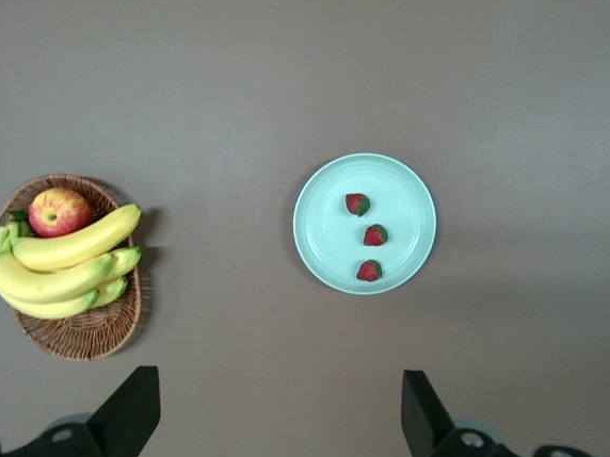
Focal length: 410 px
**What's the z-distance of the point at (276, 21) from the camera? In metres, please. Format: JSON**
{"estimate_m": 0.584}

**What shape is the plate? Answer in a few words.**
Round

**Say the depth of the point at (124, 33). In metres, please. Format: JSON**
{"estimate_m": 0.597}

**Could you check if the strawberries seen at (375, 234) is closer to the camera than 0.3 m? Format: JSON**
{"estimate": false}

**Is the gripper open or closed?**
Open

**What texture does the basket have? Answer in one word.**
Woven

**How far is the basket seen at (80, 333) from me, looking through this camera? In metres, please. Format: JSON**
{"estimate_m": 0.634}

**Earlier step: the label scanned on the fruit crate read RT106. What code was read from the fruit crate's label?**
The code on the fruit crate's label was RT106.

